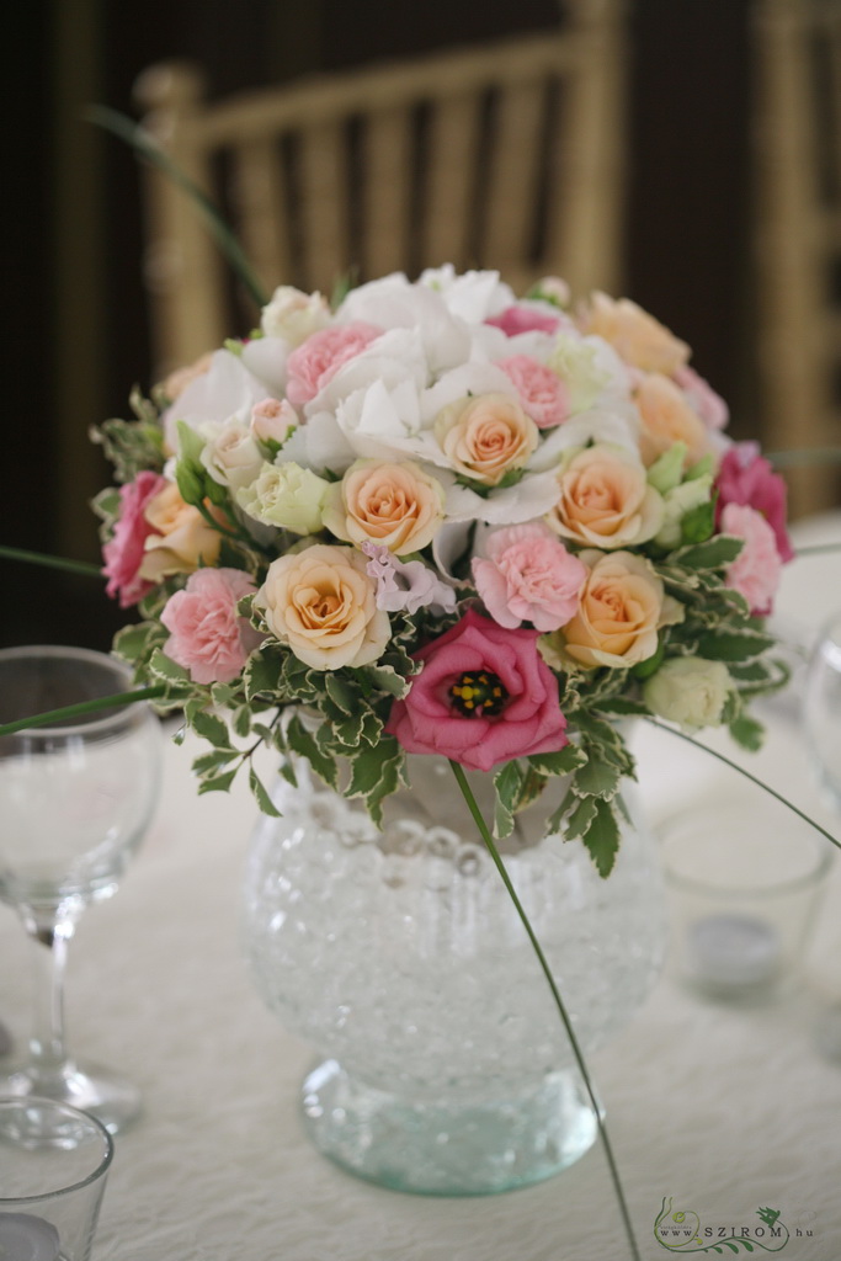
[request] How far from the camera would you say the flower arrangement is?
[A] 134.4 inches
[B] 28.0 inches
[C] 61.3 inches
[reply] B
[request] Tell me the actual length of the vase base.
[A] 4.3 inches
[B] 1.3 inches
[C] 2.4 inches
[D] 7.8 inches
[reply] A
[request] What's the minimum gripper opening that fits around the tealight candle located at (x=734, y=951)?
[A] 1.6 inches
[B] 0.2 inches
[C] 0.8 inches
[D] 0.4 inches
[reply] A
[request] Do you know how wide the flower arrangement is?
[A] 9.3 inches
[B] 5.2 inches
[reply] A
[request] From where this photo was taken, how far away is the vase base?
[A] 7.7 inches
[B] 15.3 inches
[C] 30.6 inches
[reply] C
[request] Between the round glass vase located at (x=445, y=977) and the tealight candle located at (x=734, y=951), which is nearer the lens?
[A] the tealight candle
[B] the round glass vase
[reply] B
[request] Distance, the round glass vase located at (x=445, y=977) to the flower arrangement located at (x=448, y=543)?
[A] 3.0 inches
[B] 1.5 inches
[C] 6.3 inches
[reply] C
